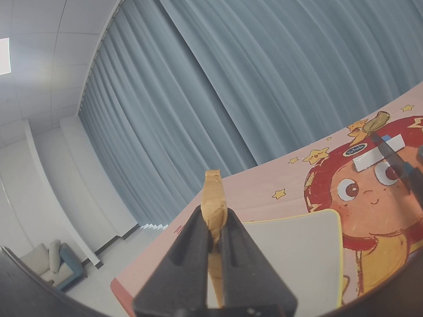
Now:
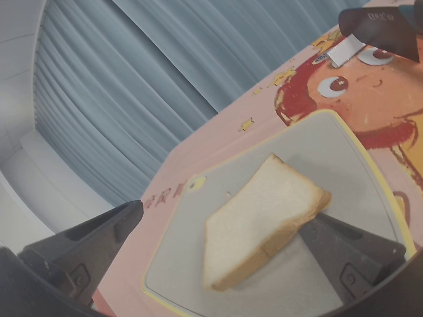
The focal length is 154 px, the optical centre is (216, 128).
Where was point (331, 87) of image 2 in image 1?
[346, 190]
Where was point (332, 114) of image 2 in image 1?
[336, 215]
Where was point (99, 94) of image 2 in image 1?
[148, 109]
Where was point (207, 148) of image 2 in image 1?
[243, 201]
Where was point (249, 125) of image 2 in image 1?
[281, 196]
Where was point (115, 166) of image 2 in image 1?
[143, 175]
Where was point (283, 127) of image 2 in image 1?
[304, 211]
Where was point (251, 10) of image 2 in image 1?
[301, 69]
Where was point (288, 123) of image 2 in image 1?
[309, 209]
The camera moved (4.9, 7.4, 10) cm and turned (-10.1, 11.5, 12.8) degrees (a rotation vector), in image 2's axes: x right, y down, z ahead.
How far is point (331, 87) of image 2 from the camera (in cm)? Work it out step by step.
In image 1: (346, 190)
Lens distortion: too large to triangulate
Depth by eye ≈ 17.3 cm
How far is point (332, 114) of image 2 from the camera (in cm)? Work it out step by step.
In image 1: (336, 215)
Lens distortion: too large to triangulate
Depth by eye ≈ 13.7 cm
